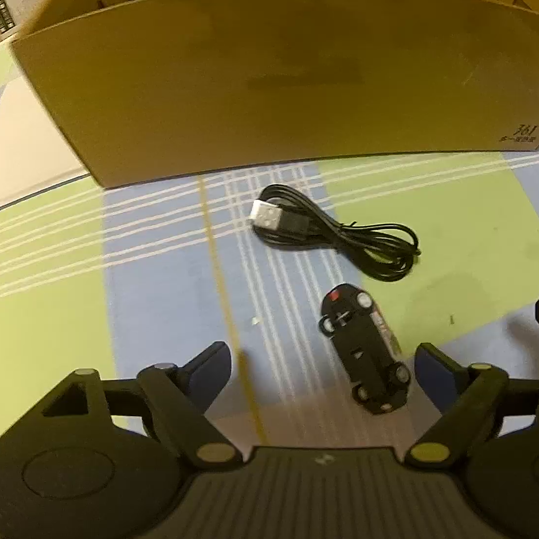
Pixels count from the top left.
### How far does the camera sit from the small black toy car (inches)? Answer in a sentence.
The distance from the camera to the small black toy car comes out to 6.4 inches.

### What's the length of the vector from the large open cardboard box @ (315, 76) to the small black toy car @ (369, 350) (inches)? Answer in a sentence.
The segment joining the large open cardboard box and the small black toy car has a length of 5.2 inches.

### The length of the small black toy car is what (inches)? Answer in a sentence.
The true length of the small black toy car, not its pixel size, is 2.7 inches.

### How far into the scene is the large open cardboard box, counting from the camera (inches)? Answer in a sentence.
The large open cardboard box is at a depth of 6.3 inches.

